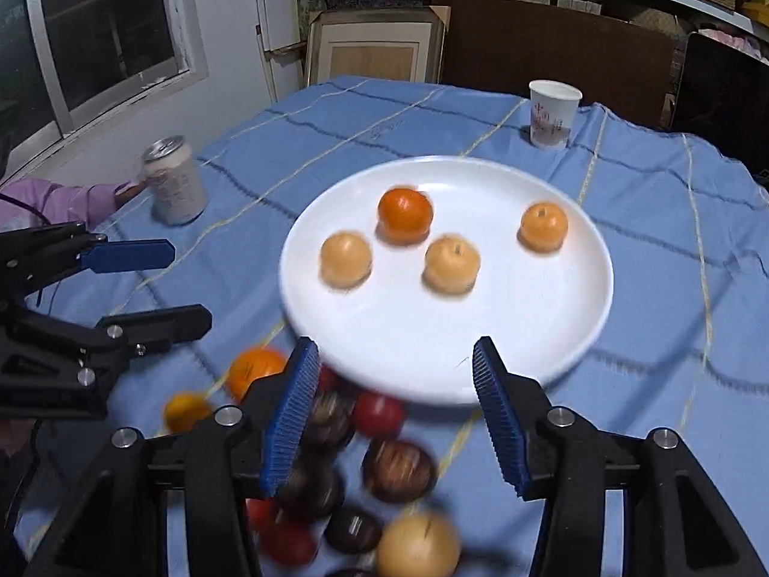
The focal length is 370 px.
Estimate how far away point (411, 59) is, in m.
1.28
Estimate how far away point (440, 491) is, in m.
0.18
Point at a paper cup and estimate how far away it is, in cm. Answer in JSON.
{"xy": [557, 100], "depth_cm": 40.9}
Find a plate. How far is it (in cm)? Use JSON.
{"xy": [402, 340], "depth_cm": 25.1}
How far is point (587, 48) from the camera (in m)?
1.00
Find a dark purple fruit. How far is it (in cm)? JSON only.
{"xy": [352, 530], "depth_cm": 14.5}
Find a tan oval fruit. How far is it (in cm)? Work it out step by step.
Location: (346, 252)
Opposite edges: (345, 231), (345, 289)
Size in the image = 289 − 231 = 58 px
Physical size ≈ 4.3 cm
Distance from the camera = focal length × physical size ÷ size in the image = 370 × 4.3 ÷ 58 = 27.4 cm
